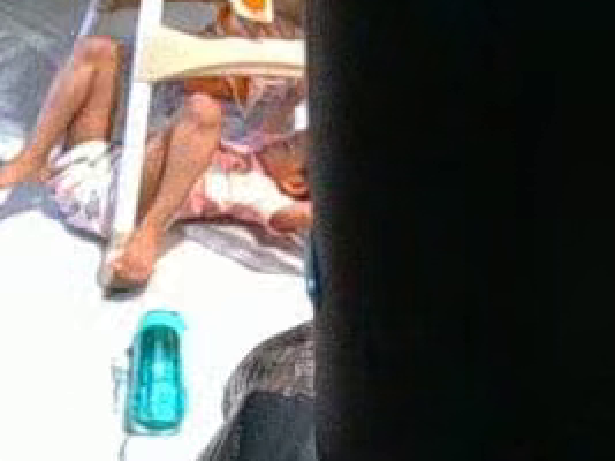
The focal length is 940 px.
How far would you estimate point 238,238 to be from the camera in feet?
5.42

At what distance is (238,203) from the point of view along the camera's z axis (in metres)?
1.68

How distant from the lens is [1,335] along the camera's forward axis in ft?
4.32

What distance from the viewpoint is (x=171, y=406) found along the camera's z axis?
1204 mm

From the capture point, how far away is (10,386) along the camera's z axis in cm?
123.1

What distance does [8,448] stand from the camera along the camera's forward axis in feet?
3.72

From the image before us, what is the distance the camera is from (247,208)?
5.522 feet
